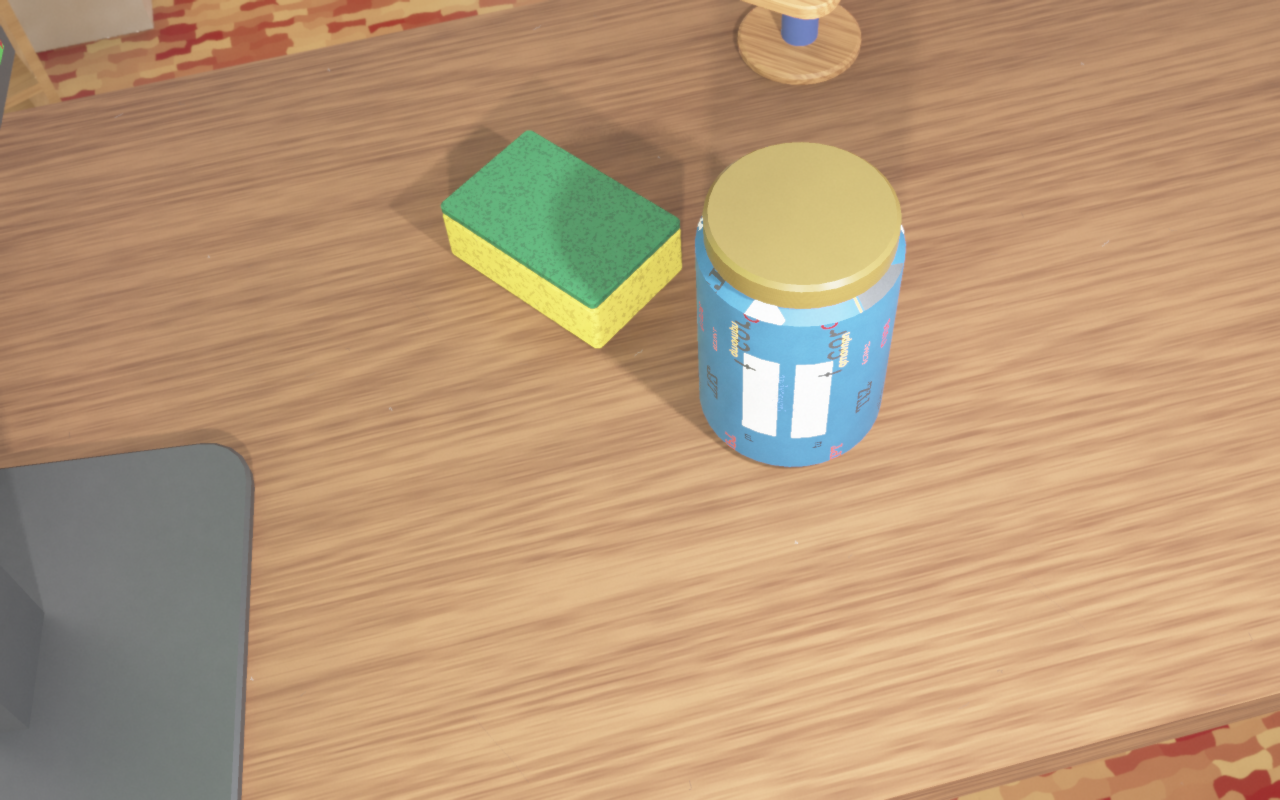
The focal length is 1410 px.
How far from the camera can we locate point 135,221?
77.7 centimetres

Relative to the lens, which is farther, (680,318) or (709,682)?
(680,318)

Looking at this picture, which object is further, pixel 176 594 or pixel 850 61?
pixel 850 61

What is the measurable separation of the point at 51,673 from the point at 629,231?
0.336 metres

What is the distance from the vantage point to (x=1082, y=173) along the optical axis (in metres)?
0.762

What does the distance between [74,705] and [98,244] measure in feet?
0.901

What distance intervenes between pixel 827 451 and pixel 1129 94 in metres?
0.304

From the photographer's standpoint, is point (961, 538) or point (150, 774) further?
point (961, 538)

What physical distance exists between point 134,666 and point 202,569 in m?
0.052

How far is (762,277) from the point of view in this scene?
1.839 feet

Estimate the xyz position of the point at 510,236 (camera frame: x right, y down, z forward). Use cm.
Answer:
(-6.5, -8.2, 70.6)

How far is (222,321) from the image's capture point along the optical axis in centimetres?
73.5

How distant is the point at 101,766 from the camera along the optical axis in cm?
59.3

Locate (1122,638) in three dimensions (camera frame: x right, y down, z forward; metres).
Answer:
(0.209, 0.104, 0.612)

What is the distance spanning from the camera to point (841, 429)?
2.112ft

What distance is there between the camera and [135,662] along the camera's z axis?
0.618m

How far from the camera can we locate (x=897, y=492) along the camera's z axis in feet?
2.159
